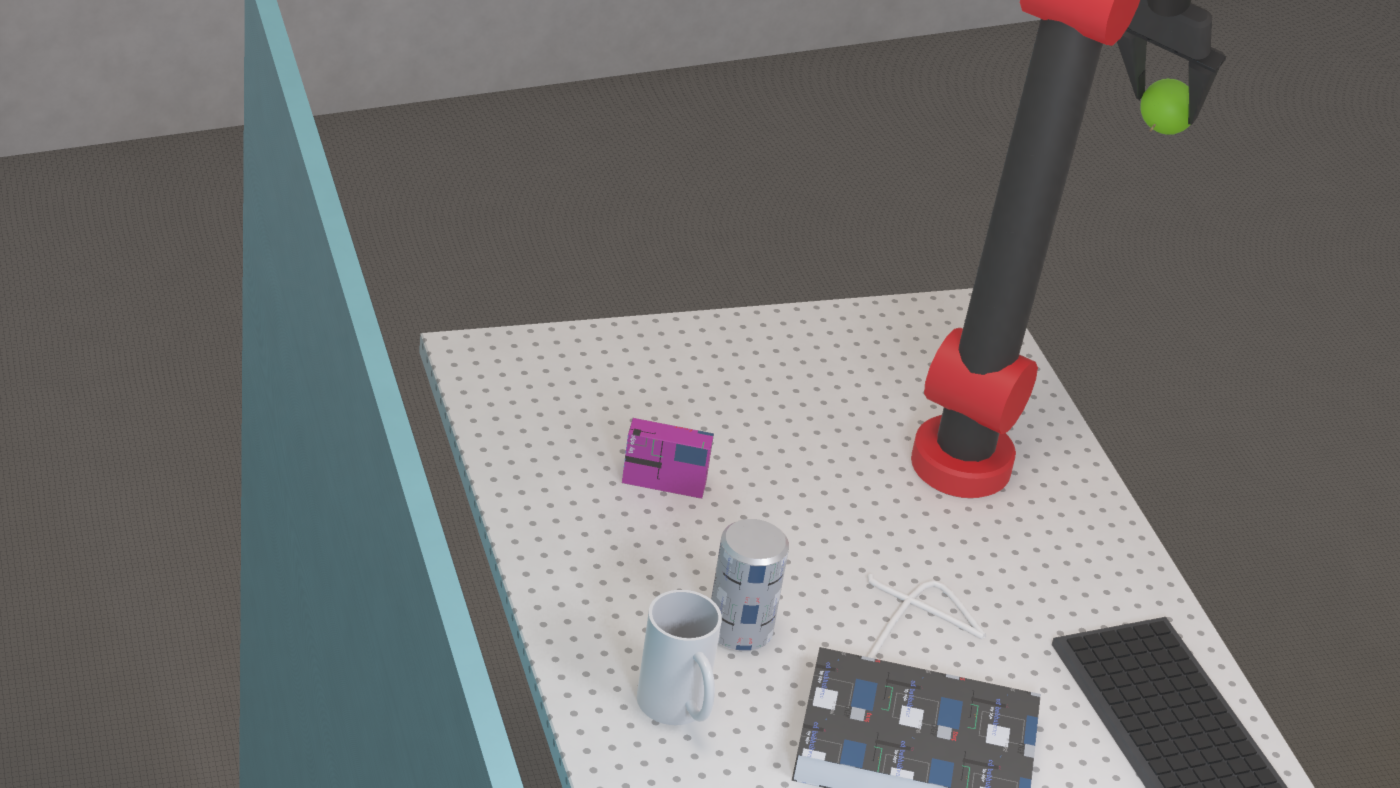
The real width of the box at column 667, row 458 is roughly 0.1 metres.
